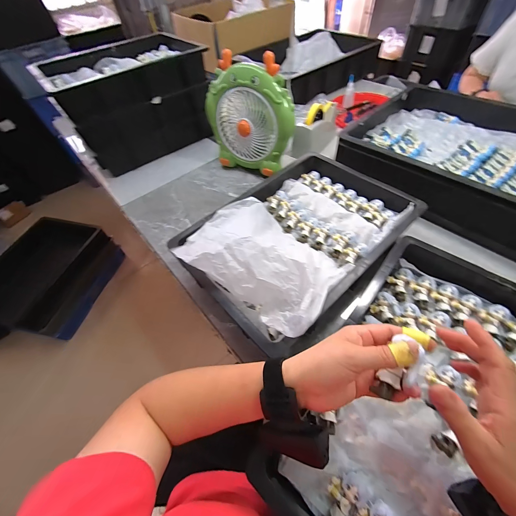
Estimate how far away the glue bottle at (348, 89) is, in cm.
95.7
